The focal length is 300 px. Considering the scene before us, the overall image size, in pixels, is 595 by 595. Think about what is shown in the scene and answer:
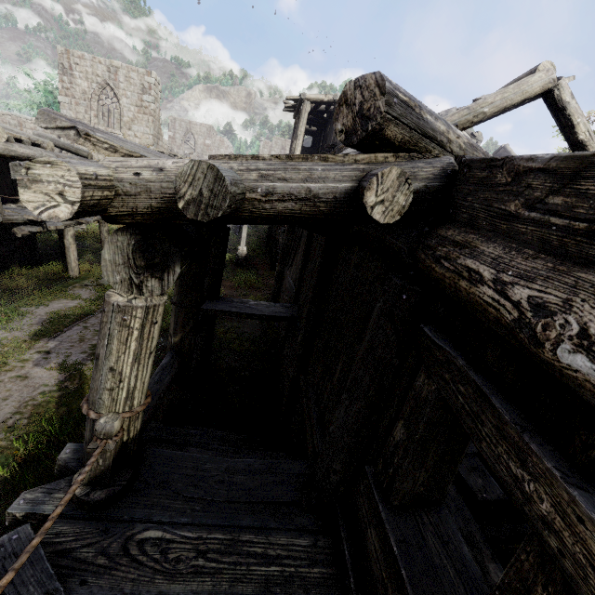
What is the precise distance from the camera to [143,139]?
22344 millimetres

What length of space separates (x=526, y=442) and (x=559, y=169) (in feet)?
3.61

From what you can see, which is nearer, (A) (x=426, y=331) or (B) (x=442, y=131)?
(A) (x=426, y=331)

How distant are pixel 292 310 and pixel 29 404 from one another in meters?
5.53

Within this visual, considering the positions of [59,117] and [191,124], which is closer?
[59,117]

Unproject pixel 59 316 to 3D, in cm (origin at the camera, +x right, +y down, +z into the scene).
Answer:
(-741, 59, 925)

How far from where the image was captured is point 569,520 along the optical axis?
92 cm

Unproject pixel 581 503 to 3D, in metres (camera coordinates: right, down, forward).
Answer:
(0.86, 0.62, 0.90)

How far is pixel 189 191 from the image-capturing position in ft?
5.20

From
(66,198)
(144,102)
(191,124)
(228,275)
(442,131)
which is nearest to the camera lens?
(66,198)

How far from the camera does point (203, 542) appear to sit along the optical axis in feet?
7.75

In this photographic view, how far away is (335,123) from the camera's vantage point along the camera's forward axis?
7.07 ft

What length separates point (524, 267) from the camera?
1.27m

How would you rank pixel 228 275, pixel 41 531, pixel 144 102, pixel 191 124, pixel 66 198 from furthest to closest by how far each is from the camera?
pixel 191 124 → pixel 144 102 → pixel 228 275 → pixel 41 531 → pixel 66 198

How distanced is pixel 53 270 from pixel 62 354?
824cm

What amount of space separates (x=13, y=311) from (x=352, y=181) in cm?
1087

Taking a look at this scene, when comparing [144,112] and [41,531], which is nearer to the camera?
[41,531]

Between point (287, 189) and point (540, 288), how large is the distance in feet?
4.78

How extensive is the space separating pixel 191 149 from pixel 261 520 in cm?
6252

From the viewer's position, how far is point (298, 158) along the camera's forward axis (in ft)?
6.81

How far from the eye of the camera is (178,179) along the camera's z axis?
157cm

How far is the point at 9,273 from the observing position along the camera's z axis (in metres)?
12.0

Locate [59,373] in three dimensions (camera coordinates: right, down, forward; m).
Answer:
(-5.45, 1.73, 6.80)
